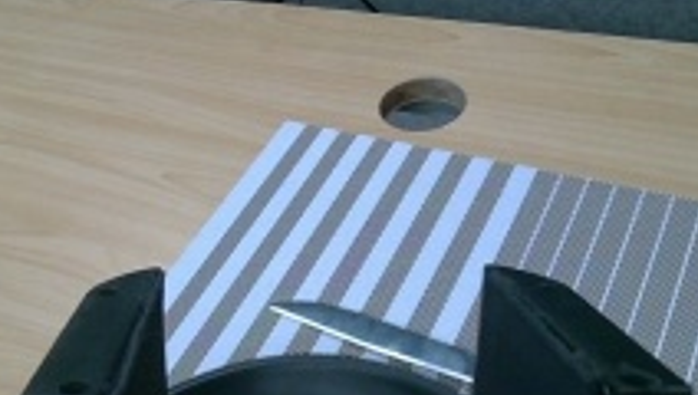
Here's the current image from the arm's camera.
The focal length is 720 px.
Input: Check which of the point at 627,1 and the point at 149,123 is farther from the camera. Tell me briefly.
Output: I'd go with the point at 627,1.
Input: Check which of the point at 637,24 and the point at 689,330 is farther from the camera. Tell me briefly.
Output: I'd go with the point at 637,24.
Input: Check which of the point at 521,139 and the point at 202,320 is farther from the camera. Tell me briefly.
Output: I'd go with the point at 521,139.
